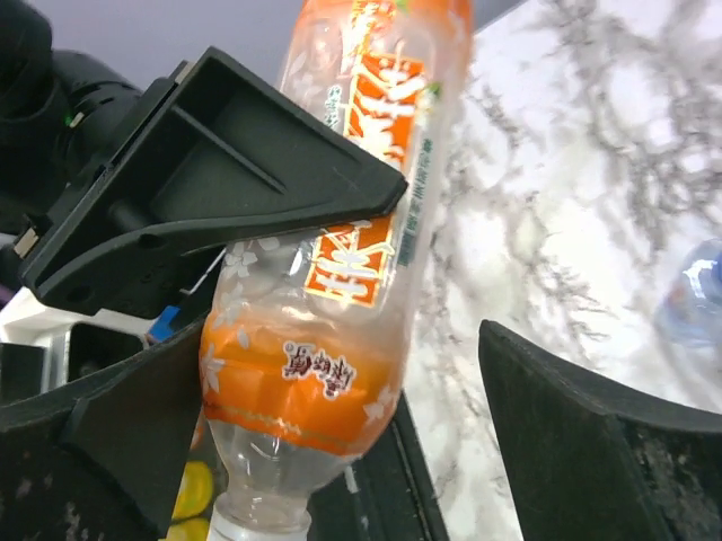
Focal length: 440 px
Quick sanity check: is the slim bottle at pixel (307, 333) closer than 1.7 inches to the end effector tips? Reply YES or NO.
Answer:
YES
